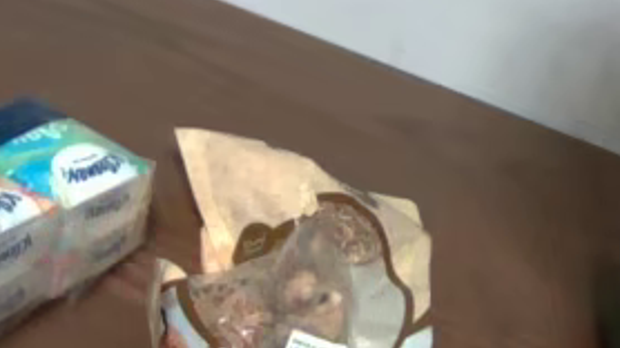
Input: Camera-to-spot at pixel <616, 206> range, in cm?
Output: 52.4cm
Input: Tell me how far into the scene the spot at pixel <186, 159> sits, measured from the camera. Report lengths in cm.
Output: 37.3cm
Input: Give the depth of the spot at pixel <433, 190> relative to the camera. Report lengths in cm.
Output: 47.5cm
Input: I want to know how far the spot at pixel <349, 168> is from the camera. Report lengths in cm.
Output: 47.3cm
Input: The spot at pixel <449, 235> vs the spot at pixel <534, 150>: is the first one farther from the camera?
Output: nope
Input: Length of the straight line joining the spot at pixel <616, 206> and the spot at pixel <449, 235>, in cm?
Output: 17.0cm
